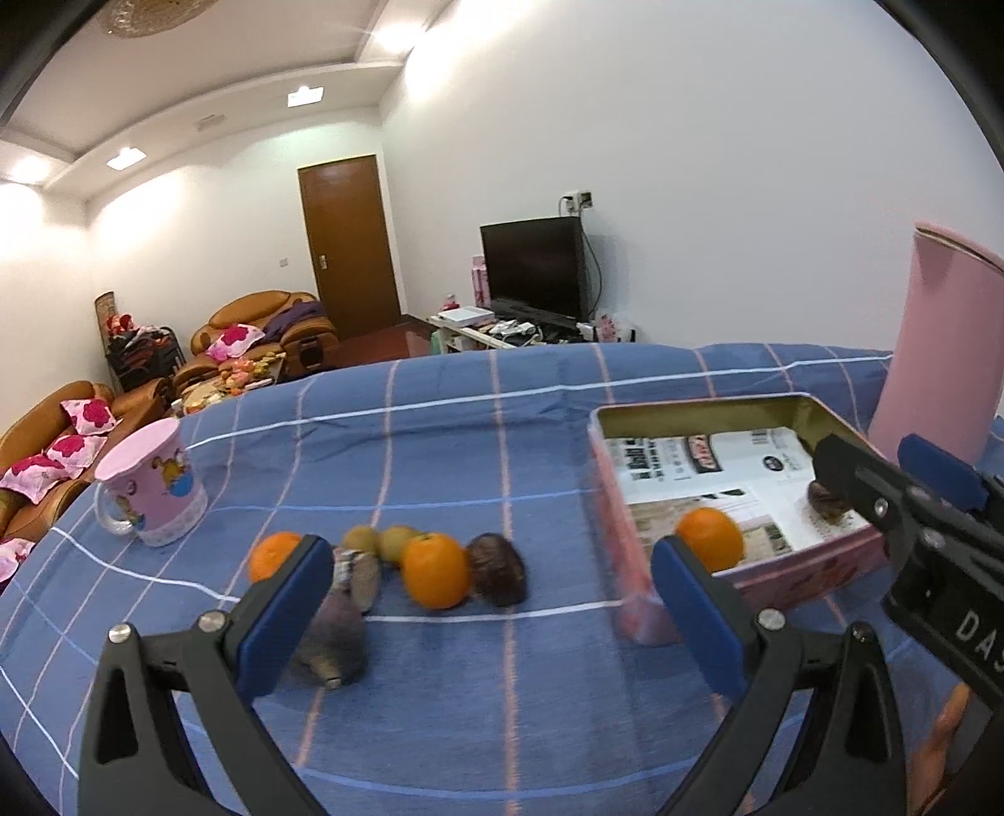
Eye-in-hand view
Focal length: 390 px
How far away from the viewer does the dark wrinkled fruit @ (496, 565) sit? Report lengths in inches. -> Around 6.9 inches
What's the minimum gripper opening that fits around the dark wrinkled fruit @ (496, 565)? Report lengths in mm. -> Around 26 millimetres
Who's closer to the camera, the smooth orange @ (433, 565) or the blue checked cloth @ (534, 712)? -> The blue checked cloth
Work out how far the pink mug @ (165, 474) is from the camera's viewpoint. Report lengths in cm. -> Around 23.0 centimetres
